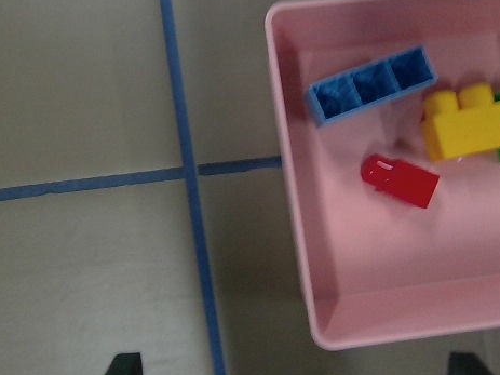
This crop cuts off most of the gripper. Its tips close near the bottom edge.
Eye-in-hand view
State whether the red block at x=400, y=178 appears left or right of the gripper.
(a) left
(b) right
(b) right
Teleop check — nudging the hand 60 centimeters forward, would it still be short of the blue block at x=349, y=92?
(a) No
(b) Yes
(a) No
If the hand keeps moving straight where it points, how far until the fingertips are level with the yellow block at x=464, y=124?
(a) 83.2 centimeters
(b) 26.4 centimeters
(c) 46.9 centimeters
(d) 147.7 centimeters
(b) 26.4 centimeters
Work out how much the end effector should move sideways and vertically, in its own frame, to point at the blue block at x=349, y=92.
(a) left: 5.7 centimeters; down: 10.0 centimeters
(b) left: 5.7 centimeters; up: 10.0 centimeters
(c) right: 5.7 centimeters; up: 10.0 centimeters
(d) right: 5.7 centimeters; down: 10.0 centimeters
(c) right: 5.7 centimeters; up: 10.0 centimeters
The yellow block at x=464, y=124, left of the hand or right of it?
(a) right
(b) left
(a) right
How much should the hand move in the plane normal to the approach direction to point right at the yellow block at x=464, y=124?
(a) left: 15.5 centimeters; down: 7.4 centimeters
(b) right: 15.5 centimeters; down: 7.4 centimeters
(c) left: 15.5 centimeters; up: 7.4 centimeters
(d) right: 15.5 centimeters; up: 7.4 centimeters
(d) right: 15.5 centimeters; up: 7.4 centimeters
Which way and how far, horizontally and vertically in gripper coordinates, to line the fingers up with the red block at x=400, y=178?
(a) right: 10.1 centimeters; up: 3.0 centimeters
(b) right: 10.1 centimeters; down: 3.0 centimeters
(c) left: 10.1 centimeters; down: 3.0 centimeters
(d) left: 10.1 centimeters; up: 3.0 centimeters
(a) right: 10.1 centimeters; up: 3.0 centimeters
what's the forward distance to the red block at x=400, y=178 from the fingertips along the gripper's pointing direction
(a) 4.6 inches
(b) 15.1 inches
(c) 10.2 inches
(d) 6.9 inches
(c) 10.2 inches
